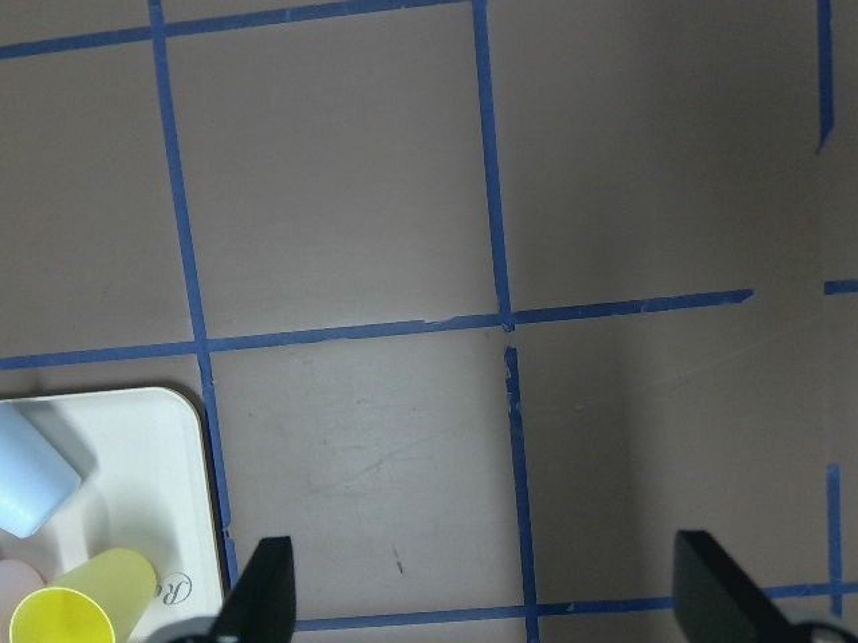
For alignment with the cup located at <97, 602>, is a rightward move of the end effector required? Answer yes or no.
No
How much more must the gripper move forward for its fingers to be level with the cup located at <97, 602> in inches? Digits only.
10.0
From what the wrist cam shows, up or down to be dead-on the cup located at <97, 602>?
down
